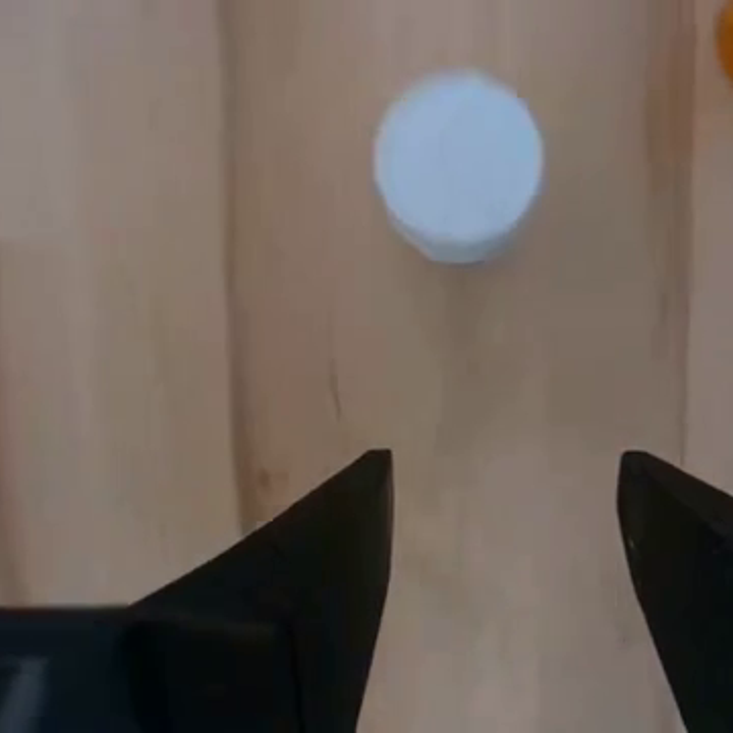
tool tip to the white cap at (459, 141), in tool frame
10 mm to the left, 54 mm up and 43 mm forward

